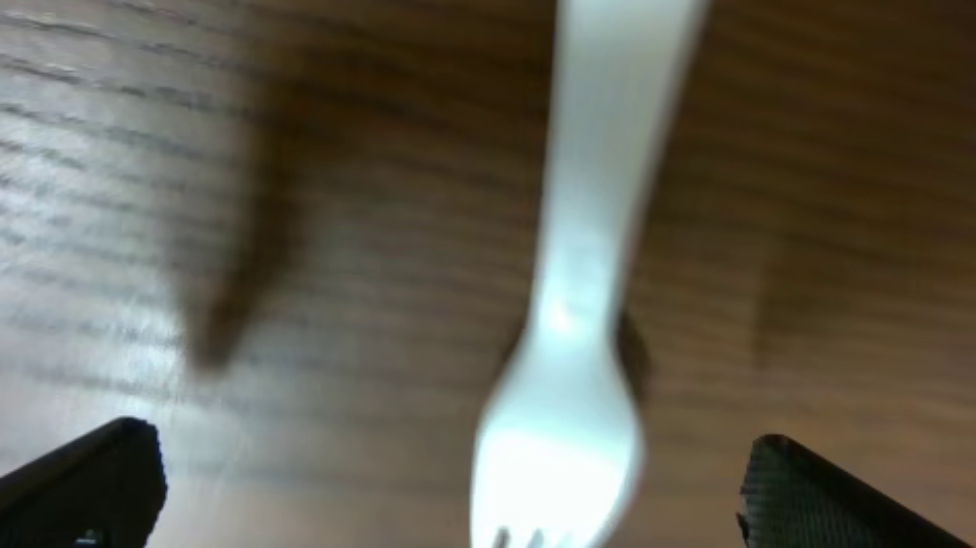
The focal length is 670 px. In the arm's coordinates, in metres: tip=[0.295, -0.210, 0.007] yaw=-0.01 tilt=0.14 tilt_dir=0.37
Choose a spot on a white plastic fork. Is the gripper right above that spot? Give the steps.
White plastic fork: pixel (561, 447)
Going straight down, the gripper lands at: (432, 404)
Offset right in the picture ≈ 0.020 m
Offset up in the picture ≈ -0.004 m
Picture right, in the arm's axes = (cos(yaw), sin(yaw)) = (cos(-0.01), sin(-0.01)) = (1.000, -0.010)
Picture up, in the arm's axes = (-sin(yaw), cos(yaw)) = (0.010, 1.000)
Move = offset right × picture right + offset up × picture up = 0.020 × (1.000, -0.010) + (-0.004) × (0.010, 1.000) = (0.020, -0.004) m
New position = tip + move = (0.295, -0.210) + (0.020, -0.004) = (0.315, -0.214) m
Distance to move = √(0.020² + (-0.004)²) = 0.02040 m
Lined up (within 0.02 m)? 0.02040 ≥ 0.02, so no
